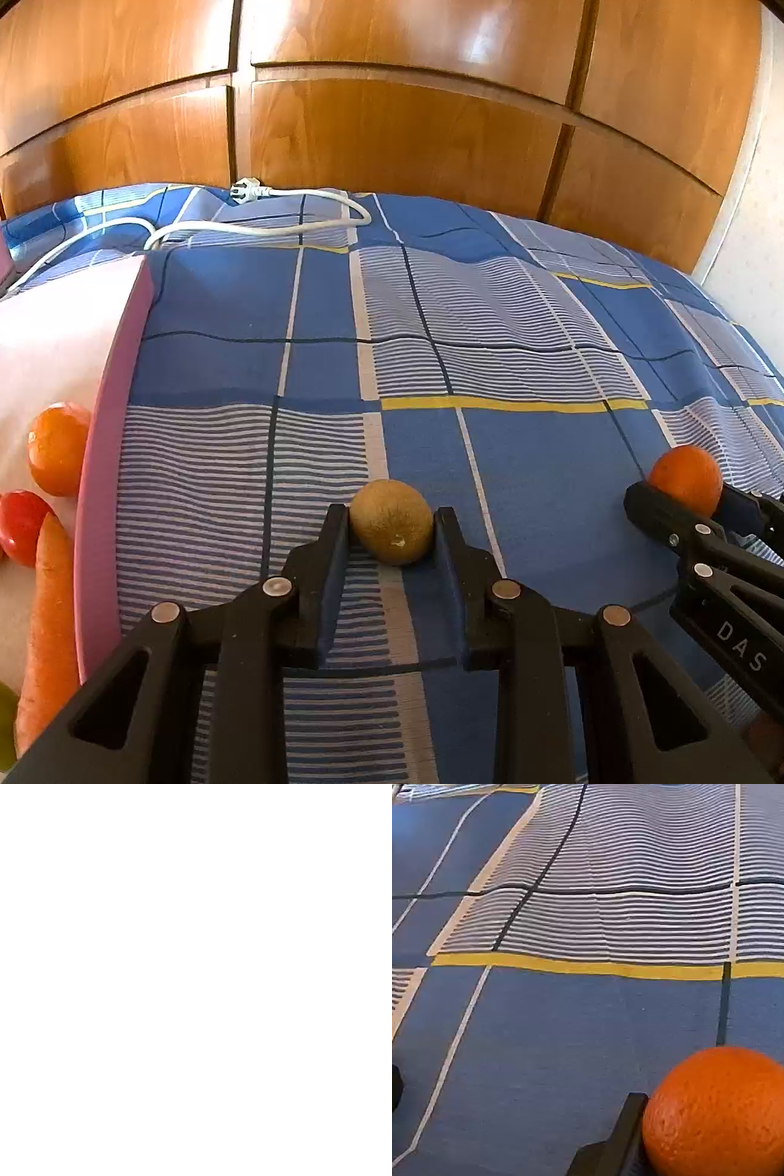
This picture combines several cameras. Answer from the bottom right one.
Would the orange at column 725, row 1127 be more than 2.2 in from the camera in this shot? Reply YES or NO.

YES

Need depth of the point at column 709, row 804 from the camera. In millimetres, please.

roughly 229 mm

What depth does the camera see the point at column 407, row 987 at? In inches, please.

roughly 7.6 in

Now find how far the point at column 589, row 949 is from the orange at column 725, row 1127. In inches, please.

roughly 4.1 in

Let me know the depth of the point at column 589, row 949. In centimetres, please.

roughly 18.0 cm

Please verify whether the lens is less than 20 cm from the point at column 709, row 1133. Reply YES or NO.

YES

